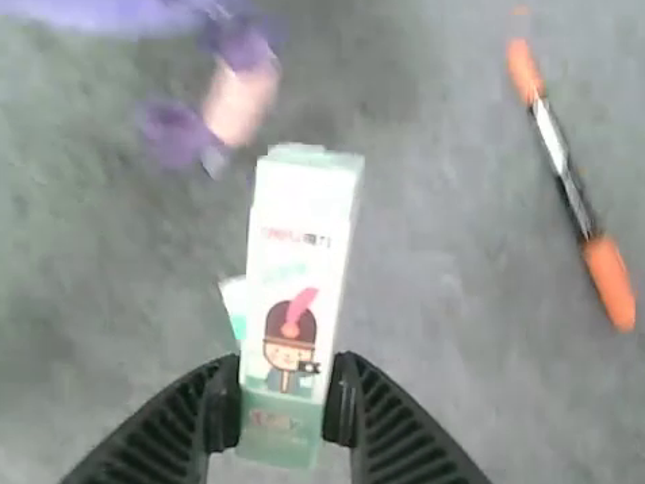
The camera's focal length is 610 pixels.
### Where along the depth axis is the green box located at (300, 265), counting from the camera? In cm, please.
10.5 cm

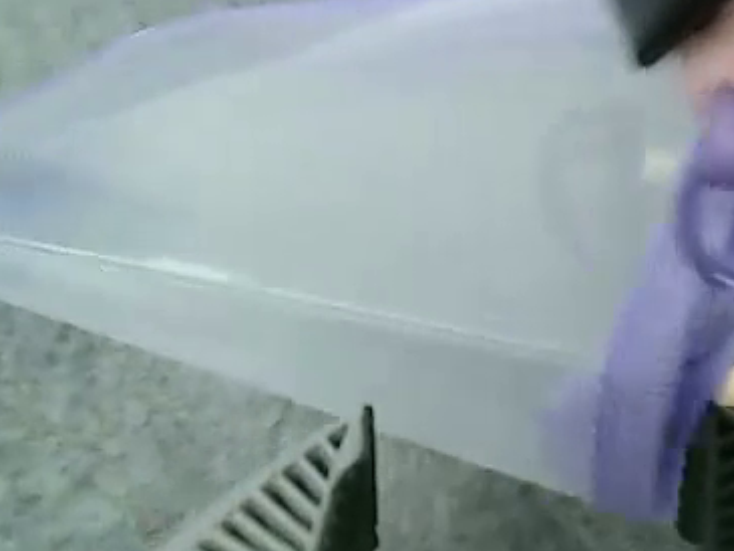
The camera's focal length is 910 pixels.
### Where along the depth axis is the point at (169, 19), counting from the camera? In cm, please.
31.9 cm

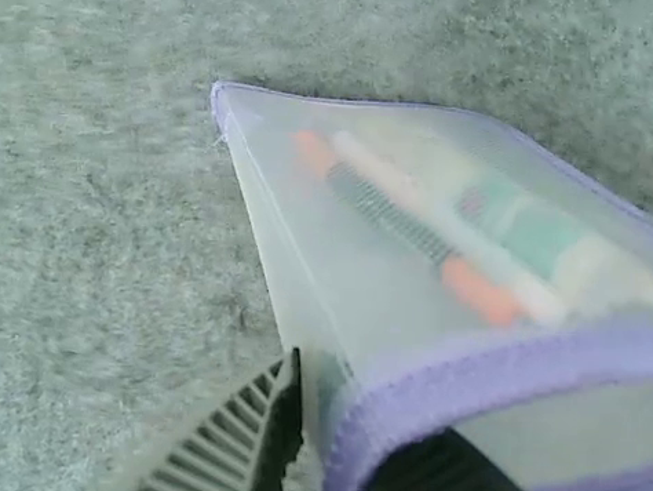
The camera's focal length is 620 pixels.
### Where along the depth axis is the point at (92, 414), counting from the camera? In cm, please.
27.5 cm

